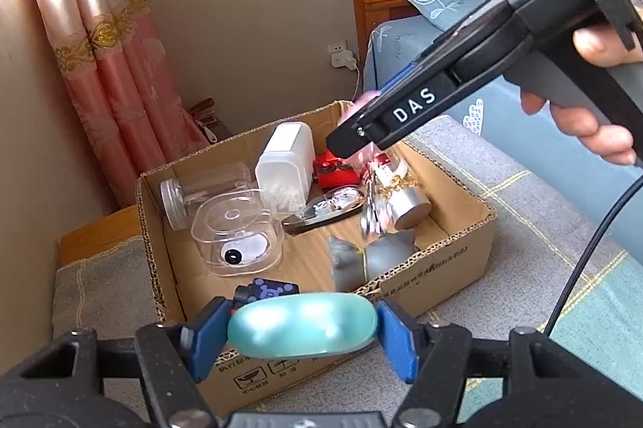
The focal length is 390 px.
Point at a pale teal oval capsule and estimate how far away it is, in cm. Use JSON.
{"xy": [298, 325], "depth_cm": 12.8}
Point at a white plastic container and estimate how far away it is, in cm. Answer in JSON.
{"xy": [284, 166], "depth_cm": 36.1}
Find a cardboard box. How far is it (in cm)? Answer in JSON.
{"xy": [453, 240], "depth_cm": 25.3}
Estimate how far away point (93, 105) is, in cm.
60.0
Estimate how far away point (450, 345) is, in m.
0.088
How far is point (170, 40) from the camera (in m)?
1.194
